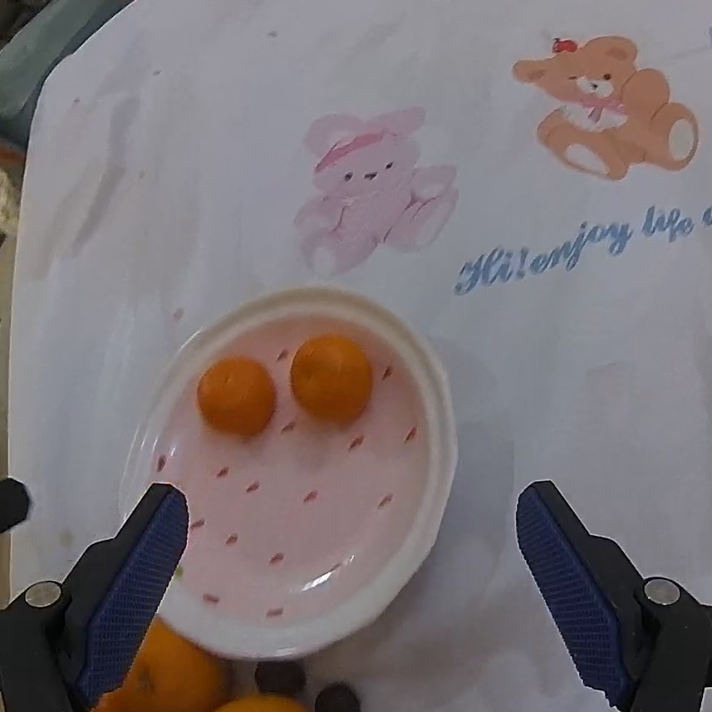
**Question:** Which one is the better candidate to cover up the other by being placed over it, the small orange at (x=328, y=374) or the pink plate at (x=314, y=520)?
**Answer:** the pink plate

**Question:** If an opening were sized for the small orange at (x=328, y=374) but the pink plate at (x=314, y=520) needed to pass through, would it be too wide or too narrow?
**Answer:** too narrow

